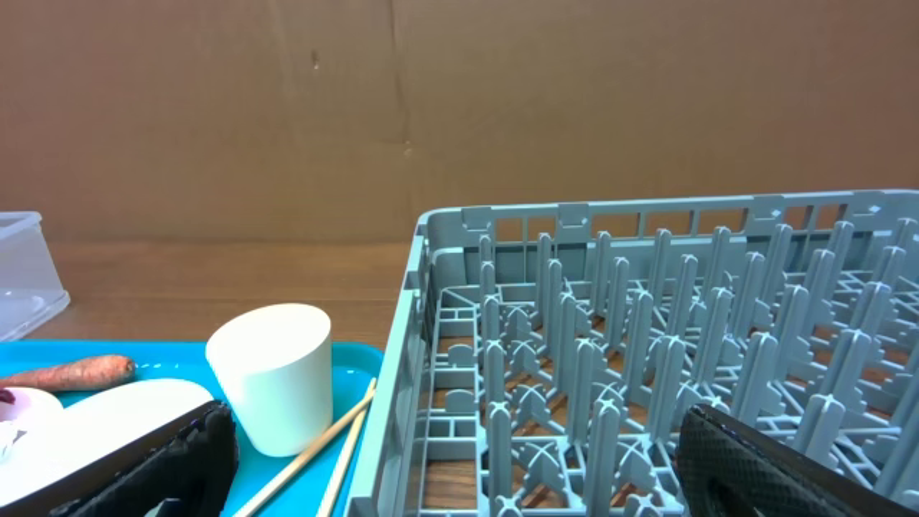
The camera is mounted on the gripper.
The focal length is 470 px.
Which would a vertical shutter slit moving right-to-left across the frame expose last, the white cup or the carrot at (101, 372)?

the carrot

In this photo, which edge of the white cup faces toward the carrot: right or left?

left

